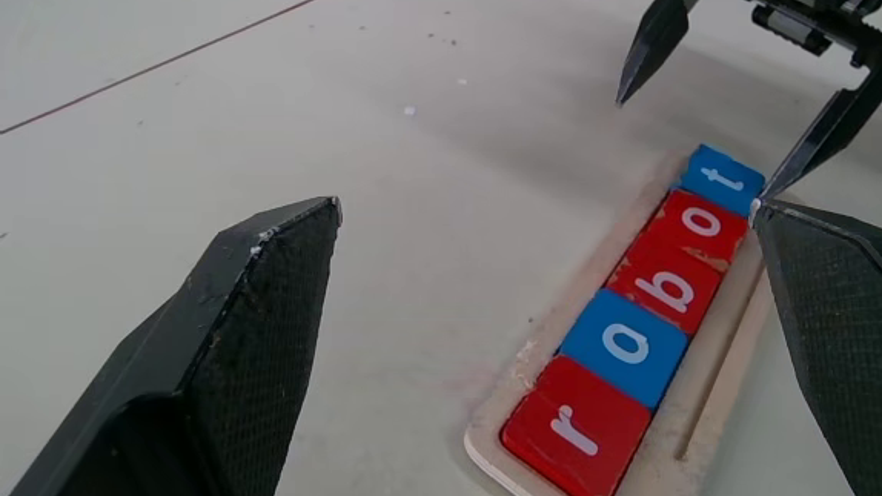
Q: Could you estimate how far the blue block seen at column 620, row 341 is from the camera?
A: Roughly 182 mm from the viewpoint.
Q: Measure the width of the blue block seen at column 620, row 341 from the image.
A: About 31 mm.
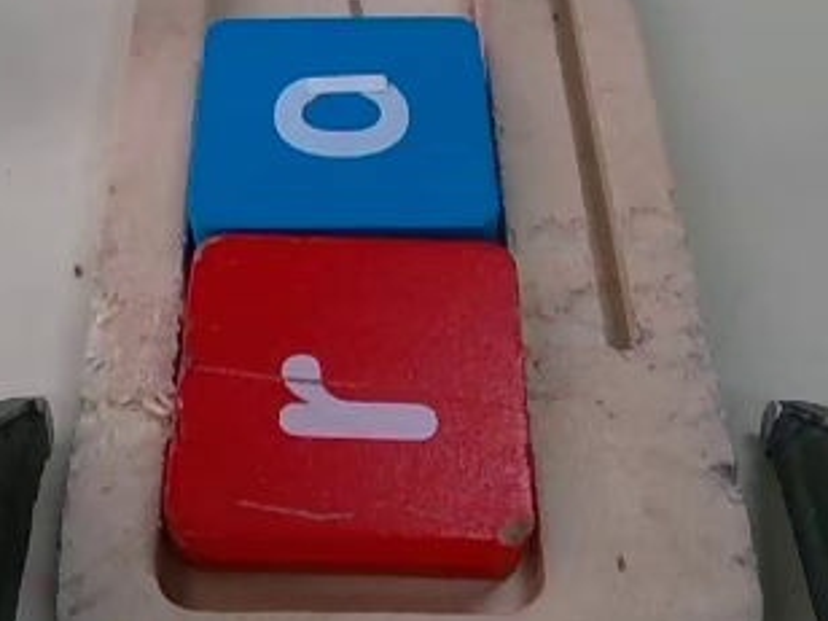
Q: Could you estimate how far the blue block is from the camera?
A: Roughly 106 mm from the viewpoint.
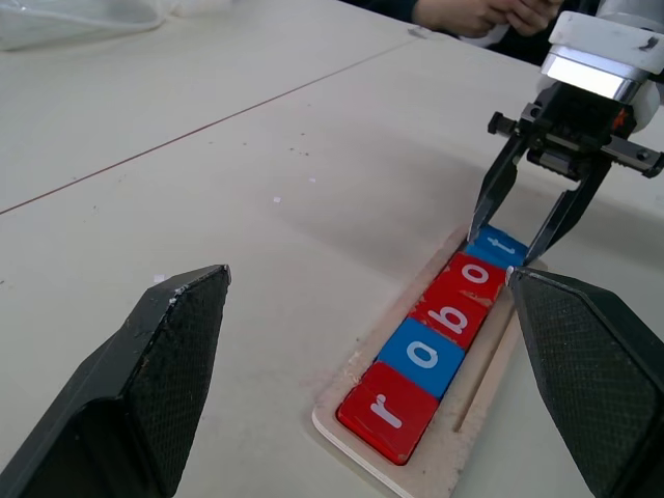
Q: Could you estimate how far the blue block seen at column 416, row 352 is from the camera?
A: Roughly 182 mm from the viewpoint.
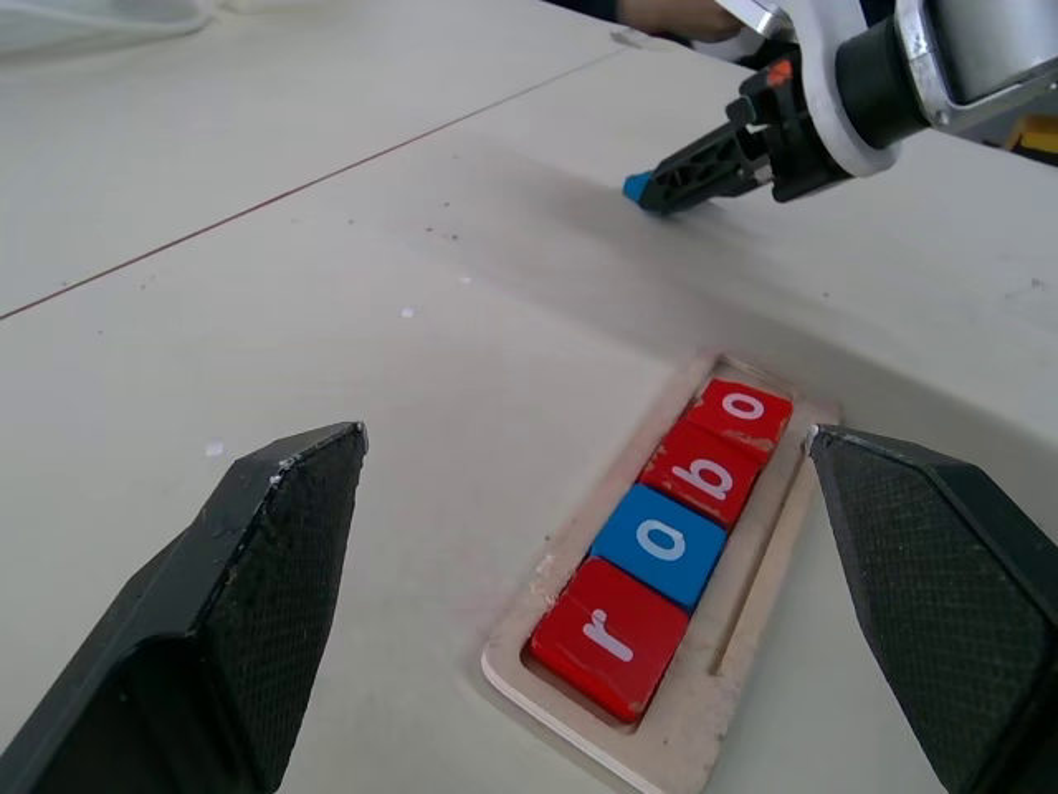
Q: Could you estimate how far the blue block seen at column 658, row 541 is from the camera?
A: Roughly 184 mm from the viewpoint.
